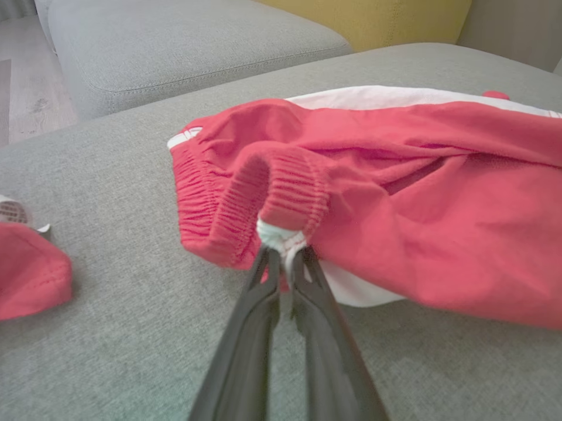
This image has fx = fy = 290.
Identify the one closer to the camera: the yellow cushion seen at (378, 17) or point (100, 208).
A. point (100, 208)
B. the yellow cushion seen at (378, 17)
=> A
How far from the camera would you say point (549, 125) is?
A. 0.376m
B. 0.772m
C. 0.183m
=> C
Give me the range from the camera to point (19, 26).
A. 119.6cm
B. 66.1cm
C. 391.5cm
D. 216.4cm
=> D
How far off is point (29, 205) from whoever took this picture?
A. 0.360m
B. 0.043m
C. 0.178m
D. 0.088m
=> C
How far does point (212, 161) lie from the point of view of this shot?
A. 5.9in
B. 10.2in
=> A
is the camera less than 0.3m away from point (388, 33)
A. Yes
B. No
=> B
